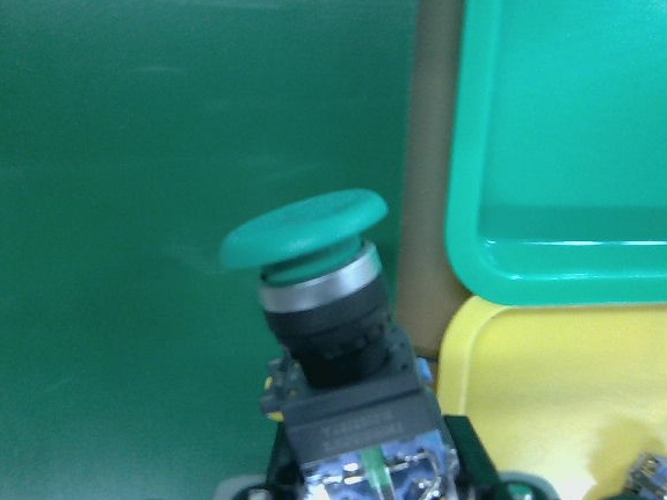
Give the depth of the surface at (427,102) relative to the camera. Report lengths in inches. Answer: About 9.6 in from the camera.
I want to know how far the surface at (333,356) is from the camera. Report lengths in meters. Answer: Looks like 0.115 m.
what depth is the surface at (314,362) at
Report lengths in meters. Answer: That's 0.116 m.
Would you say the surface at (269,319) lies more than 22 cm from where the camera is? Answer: No.
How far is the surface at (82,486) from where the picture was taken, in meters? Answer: Close to 0.185 m.
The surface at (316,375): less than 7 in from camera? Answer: Yes.
